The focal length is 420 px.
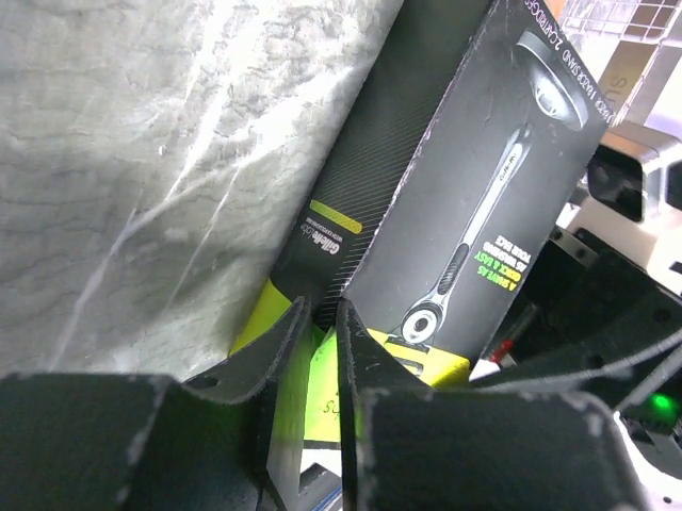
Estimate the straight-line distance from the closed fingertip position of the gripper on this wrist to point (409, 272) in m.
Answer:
0.040

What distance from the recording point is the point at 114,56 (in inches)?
3.91

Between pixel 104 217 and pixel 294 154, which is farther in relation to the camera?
pixel 294 154

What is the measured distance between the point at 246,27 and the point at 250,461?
118 mm

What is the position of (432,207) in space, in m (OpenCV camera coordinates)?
(0.036, -0.020, 0.162)

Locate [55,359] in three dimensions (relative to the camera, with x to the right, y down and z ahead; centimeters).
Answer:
(-8.5, 3.0, 12.3)

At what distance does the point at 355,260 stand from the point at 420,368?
70mm

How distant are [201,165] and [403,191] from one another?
0.070 meters

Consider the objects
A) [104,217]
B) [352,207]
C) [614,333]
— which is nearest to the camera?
[104,217]

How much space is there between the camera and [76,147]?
0.334ft

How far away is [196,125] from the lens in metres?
0.125

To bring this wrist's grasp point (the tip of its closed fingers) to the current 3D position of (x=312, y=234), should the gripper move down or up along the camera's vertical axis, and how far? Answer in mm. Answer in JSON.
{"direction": "up", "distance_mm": 27}

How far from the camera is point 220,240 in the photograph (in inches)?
6.08

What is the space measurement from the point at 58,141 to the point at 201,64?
4.4 centimetres

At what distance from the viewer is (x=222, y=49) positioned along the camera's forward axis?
12.0cm

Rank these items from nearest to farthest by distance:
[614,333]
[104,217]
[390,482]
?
[390,482], [104,217], [614,333]

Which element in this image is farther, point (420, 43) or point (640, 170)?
point (640, 170)

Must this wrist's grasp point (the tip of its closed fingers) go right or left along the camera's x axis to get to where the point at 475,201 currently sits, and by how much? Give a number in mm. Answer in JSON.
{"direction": "right", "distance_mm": 63}

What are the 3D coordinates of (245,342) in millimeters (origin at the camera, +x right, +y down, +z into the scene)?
(-41, 37, 184)

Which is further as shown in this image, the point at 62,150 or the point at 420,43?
the point at 420,43

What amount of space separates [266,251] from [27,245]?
89 millimetres

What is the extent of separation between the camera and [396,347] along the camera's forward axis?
7.01 inches

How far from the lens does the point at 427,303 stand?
0.180 m

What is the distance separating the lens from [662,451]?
0.271 m

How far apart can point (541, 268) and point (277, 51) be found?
20.4 centimetres

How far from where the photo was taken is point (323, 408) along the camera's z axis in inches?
6.46

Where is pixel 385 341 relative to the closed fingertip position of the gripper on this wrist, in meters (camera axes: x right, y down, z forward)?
(0.025, 0.017, 0.023)
